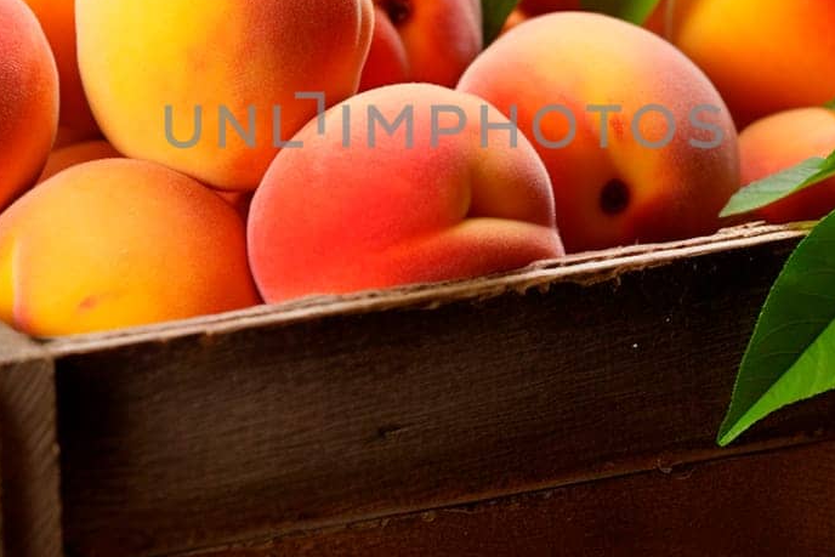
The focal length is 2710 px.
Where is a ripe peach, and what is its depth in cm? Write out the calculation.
Position in the image: (401, 195)
Edge pixels: (250, 223), (545, 172)
Span in the image = sqrt((545 - 250)^2 + (223 - 172)^2) = 299 px
True span ≈ 6.7 cm
Depth = focal length * true span / span in the image = 2710 * 6.7 / 299 = 60.7 cm
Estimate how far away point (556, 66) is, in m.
0.662
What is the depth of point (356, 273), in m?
0.600
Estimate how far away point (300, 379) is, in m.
0.578
